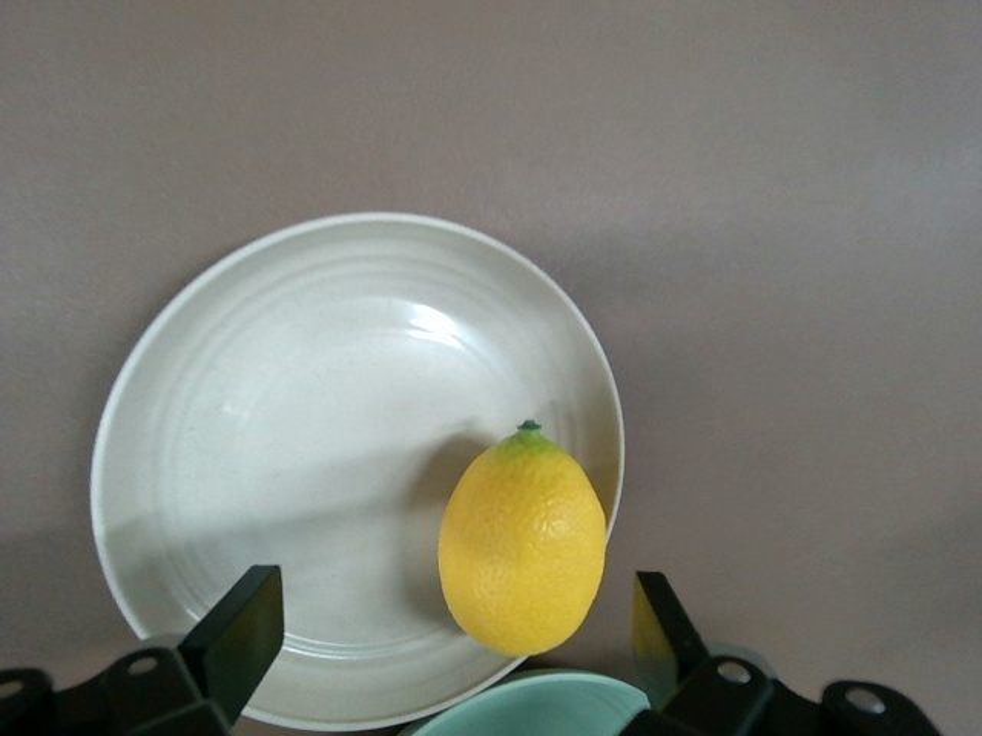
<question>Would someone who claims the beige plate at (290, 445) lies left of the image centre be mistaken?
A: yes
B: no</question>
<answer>B</answer>
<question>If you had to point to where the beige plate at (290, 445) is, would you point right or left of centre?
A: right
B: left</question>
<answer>B</answer>
